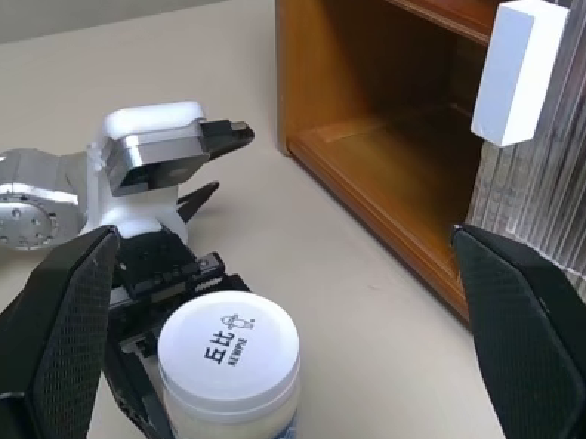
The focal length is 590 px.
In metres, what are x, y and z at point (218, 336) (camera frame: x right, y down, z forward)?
(-0.026, 0.040, 0.201)

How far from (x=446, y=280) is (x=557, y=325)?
11.26 inches

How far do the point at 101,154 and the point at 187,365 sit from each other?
0.372 ft

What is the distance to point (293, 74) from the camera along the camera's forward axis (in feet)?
1.37

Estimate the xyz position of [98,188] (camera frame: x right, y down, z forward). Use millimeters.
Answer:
(-93, -15, 272)

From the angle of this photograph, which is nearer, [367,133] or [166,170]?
[166,170]

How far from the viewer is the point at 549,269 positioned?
90 mm

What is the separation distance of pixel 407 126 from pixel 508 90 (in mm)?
261

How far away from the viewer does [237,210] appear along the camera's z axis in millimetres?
441

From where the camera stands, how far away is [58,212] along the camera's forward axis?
0.32 metres

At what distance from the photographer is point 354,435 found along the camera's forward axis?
0.981ft

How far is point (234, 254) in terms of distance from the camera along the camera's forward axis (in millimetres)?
405

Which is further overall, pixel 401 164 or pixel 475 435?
pixel 401 164

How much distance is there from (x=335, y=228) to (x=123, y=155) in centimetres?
21.7

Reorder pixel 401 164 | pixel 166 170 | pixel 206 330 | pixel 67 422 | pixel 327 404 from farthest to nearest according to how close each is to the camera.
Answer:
pixel 401 164, pixel 327 404, pixel 166 170, pixel 206 330, pixel 67 422

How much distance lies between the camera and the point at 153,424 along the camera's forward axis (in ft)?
0.77

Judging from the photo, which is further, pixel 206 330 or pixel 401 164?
pixel 401 164

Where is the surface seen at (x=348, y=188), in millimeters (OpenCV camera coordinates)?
(38, -22, 417)

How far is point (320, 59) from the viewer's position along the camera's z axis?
417 mm

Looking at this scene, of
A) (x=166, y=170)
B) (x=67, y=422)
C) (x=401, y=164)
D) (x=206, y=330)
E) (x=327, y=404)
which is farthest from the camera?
(x=401, y=164)

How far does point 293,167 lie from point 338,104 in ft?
0.21

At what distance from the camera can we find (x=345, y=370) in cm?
33.2

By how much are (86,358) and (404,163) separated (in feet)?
1.22
